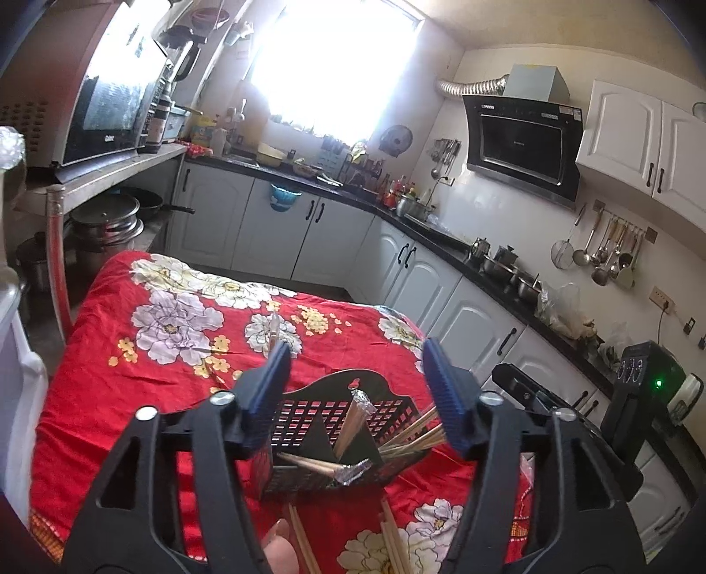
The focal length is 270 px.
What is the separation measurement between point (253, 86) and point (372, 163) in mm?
1129

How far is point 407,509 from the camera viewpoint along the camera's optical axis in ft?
0.855

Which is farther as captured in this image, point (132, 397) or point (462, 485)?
point (462, 485)

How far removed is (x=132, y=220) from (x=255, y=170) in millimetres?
884

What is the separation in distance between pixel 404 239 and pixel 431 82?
169.4 cm

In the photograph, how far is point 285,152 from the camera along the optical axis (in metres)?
1.821

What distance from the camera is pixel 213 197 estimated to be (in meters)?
1.297

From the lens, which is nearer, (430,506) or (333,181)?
(430,506)

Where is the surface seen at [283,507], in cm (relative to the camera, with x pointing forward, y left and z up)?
(21.6, 7.6, -24.9)

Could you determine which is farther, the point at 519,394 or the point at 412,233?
the point at 412,233

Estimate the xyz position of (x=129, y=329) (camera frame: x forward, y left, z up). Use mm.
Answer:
(318, 350, -75)

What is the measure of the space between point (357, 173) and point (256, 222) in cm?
95.8

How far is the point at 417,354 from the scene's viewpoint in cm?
62.6

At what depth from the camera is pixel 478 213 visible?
1.705 m

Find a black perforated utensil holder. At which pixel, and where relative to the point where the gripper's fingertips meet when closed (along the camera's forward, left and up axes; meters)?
(344, 424), offset (0.059, 0.005, -0.075)

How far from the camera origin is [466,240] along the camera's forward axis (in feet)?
5.807

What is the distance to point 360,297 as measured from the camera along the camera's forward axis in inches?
72.13

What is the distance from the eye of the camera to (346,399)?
267 millimetres

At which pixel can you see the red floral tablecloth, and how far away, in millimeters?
(146, 371), 283 millimeters
